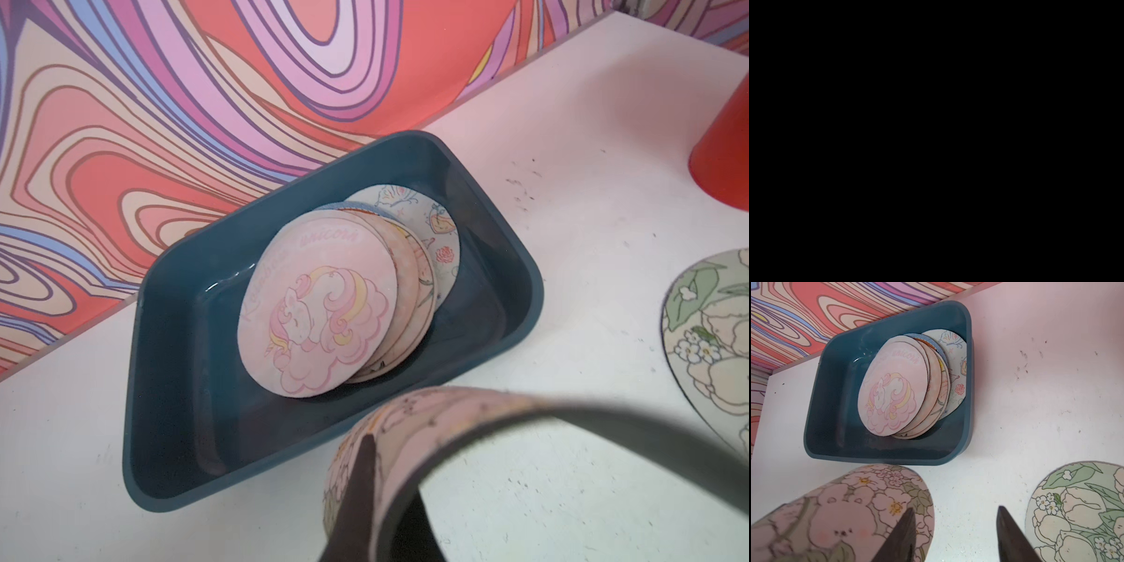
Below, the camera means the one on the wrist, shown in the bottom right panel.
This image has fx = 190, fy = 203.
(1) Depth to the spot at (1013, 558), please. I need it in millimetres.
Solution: About 68 mm
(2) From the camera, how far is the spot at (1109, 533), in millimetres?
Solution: About 212 mm
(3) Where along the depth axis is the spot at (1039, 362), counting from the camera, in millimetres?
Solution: About 288 mm
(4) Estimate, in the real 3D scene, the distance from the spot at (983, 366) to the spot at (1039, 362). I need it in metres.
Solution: About 0.096 m
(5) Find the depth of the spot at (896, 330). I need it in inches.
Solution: About 15.1 in
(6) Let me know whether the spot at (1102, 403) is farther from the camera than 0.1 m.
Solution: Yes
